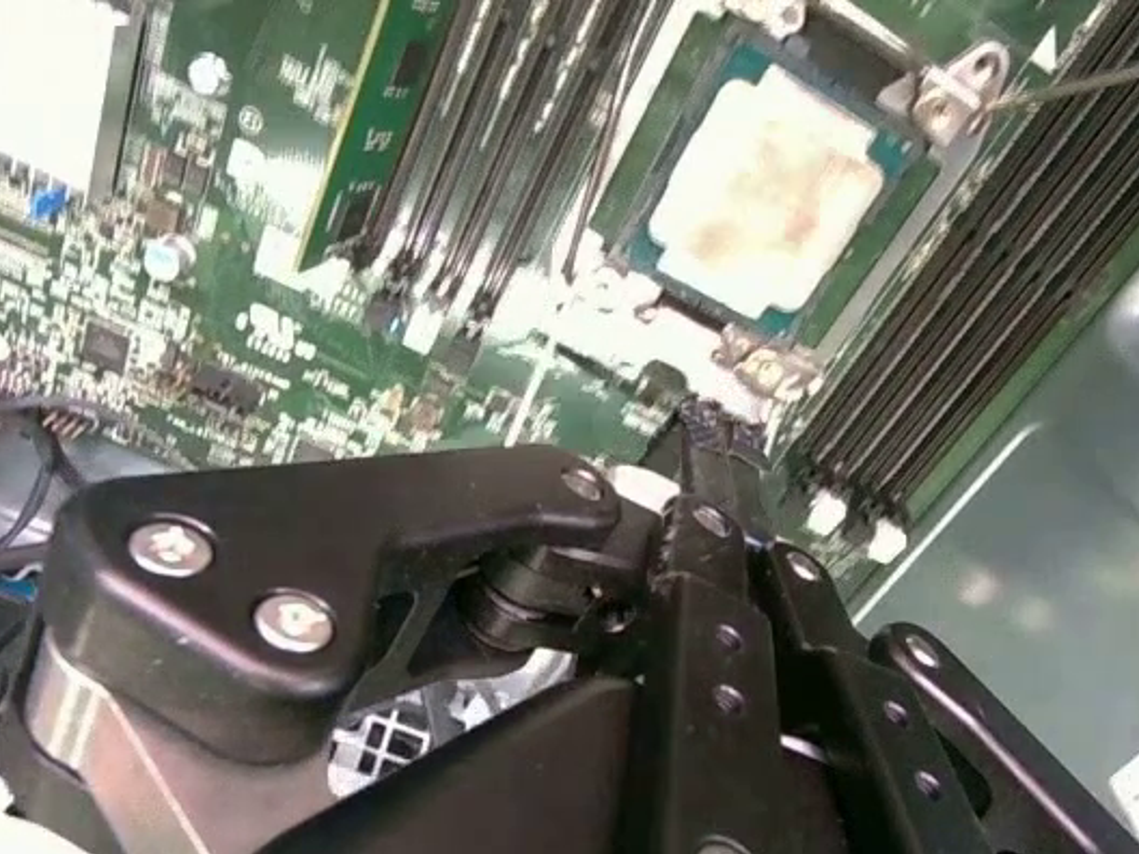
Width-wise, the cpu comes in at 1.7 inches.
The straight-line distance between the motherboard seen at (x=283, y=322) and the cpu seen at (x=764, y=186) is 4.9 inches.
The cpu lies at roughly 7.5 inches from the camera.
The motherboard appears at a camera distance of 8.6 inches.
